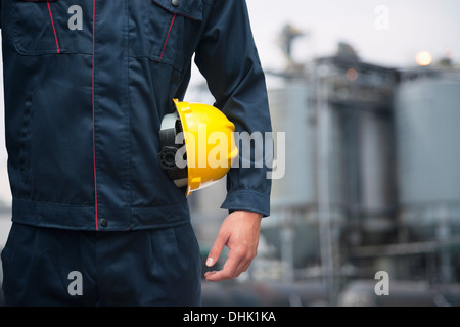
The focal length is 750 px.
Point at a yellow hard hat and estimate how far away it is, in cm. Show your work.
Location: (196, 145)
Edges: (195, 103), (196, 189)
Size in pixels = √((196 - 195)² + (189 - 103)²) = 86 px
Physical size ≈ 22.1 cm
Depth = focal length · physical size / size in pixels = 750 · 22.1 / 86 = 192.7 cm
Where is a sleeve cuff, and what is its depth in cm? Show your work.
Location: (247, 201)
Edges: (225, 199), (269, 204)
Size in pixels = √((269 - 225)² + (204 - 199)²) = 44 px
Physical size ≈ 11.5 cm
Depth = focal length · physical size / size in pixels = 750 · 11.5 / 44 = 196.0 cm
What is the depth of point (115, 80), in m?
1.87
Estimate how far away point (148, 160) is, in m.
1.89
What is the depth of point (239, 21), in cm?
206.7
